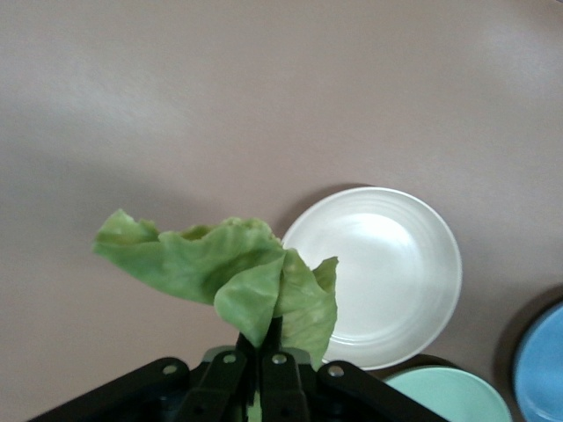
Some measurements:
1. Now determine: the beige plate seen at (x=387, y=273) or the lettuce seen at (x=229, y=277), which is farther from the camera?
The beige plate, by depth.
